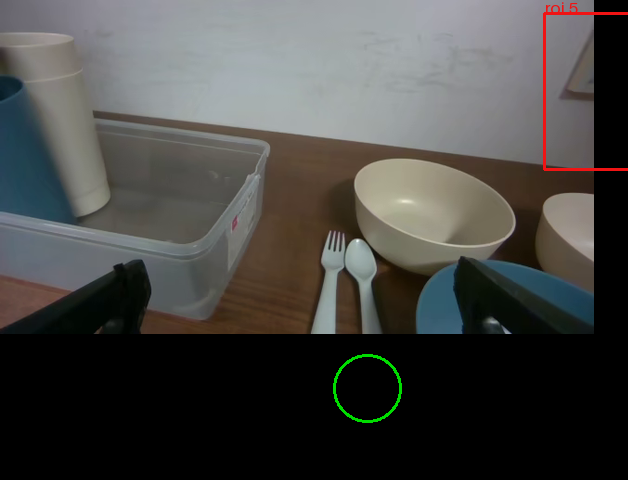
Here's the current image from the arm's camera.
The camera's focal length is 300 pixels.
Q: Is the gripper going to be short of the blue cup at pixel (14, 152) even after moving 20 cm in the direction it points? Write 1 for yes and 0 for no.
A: 0
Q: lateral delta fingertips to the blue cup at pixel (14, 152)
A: The lateral shift required before the jaws line up with the blue cup at pixel (14, 152) is 23.0 cm left.
